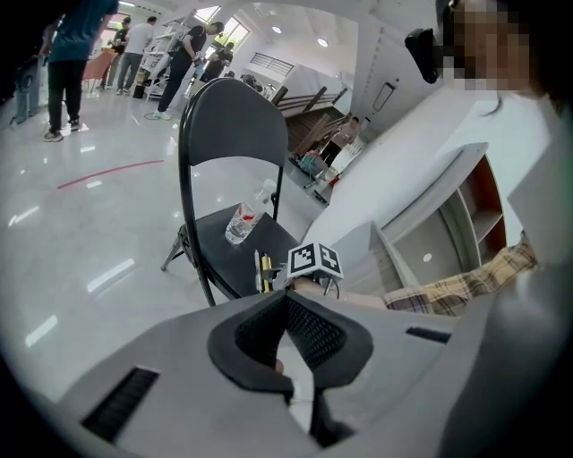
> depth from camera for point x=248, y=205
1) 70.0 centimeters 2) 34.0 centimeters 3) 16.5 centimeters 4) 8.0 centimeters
2) 34.0 centimeters
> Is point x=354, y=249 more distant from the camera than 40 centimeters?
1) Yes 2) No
1) Yes
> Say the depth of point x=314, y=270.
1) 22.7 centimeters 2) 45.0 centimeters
1) 22.7 centimeters
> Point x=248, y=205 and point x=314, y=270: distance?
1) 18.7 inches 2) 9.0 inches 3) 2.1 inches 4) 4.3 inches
2) 9.0 inches
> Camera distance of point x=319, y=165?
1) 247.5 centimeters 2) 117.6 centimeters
1) 247.5 centimeters
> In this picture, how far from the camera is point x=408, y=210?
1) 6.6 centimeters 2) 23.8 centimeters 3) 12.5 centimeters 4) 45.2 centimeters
4) 45.2 centimeters
